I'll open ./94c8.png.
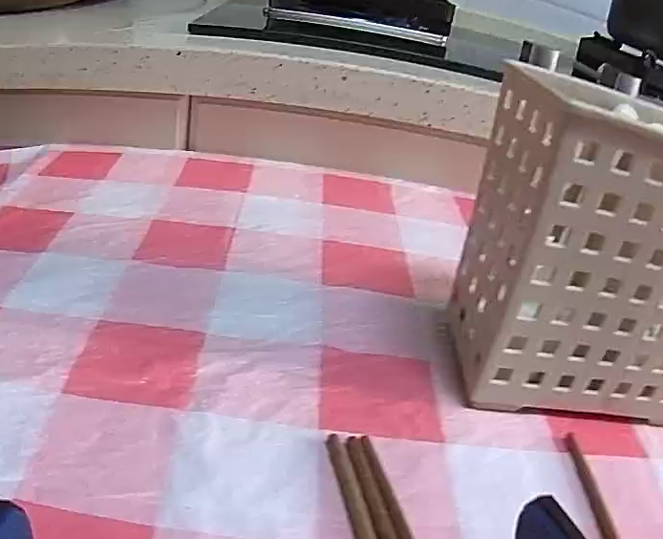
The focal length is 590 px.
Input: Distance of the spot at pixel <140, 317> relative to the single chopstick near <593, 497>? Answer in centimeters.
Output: approximately 23.4 centimetres
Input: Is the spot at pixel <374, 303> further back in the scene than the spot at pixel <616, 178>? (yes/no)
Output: yes
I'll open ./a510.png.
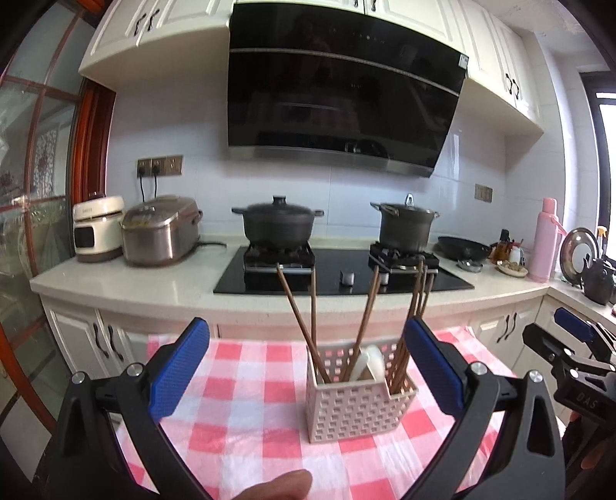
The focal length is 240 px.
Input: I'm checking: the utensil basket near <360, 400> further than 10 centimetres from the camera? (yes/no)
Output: yes
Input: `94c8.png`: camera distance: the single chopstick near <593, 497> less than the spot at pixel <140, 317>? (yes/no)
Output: yes
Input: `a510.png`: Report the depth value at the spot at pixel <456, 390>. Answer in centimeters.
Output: approximately 6.0 centimetres
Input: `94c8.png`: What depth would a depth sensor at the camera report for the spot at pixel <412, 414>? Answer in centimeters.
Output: approximately 26.0 centimetres
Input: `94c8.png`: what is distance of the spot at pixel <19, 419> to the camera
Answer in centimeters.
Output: approximately 21.5 centimetres
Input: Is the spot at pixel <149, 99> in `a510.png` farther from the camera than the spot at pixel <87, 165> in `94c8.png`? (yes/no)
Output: yes
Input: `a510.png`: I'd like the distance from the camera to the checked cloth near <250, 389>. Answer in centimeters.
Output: approximately 38.0 centimetres
